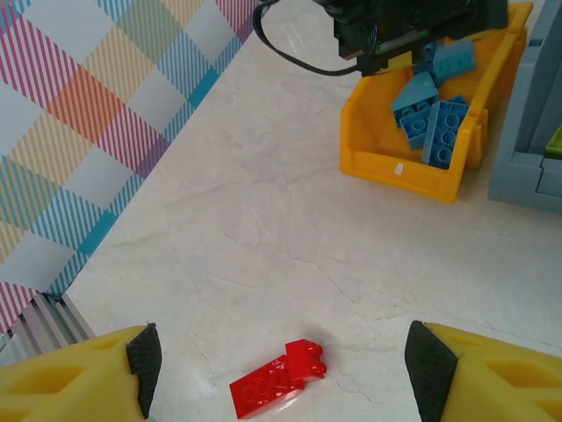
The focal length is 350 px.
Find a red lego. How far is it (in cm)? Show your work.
Pixel: (277, 383)
Edges: (254, 371), (272, 403)
Size in pixels = √((272 − 254)² + (403 − 371)²) = 37 px
True size ≈ 3.2 cm
Depth = focal length × true size ÷ size in pixels = 350 × 3.2 ÷ 37 = 30.3 cm
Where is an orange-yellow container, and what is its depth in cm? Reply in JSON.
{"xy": [386, 162], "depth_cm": 33.0}
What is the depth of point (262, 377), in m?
0.314
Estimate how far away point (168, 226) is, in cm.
50.7
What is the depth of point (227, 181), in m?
0.489
